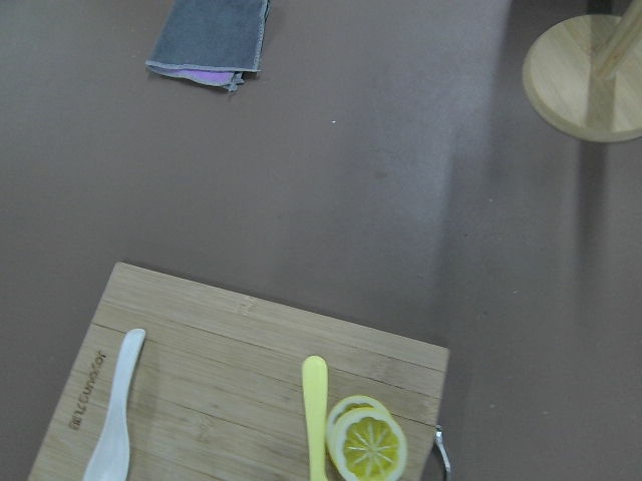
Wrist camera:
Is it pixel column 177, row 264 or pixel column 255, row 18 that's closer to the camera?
pixel column 177, row 264
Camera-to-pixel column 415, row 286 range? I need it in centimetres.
43.5 cm
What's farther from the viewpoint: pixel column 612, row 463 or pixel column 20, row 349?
pixel column 20, row 349
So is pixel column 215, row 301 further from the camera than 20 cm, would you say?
yes
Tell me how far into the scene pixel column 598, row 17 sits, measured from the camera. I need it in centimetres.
48.8 cm
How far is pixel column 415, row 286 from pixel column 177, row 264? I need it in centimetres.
23.8 cm
